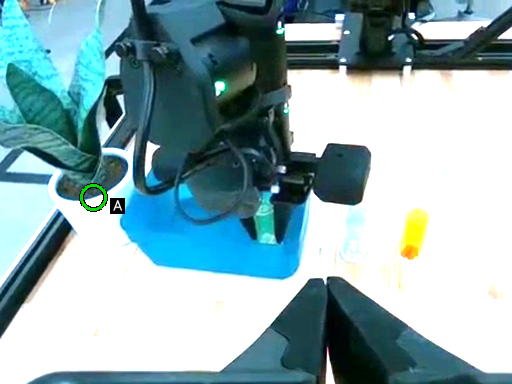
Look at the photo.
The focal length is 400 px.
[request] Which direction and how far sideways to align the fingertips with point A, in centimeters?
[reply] Best guess: 23 centimetres to the left.
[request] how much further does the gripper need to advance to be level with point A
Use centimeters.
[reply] It's 32 centimetres.
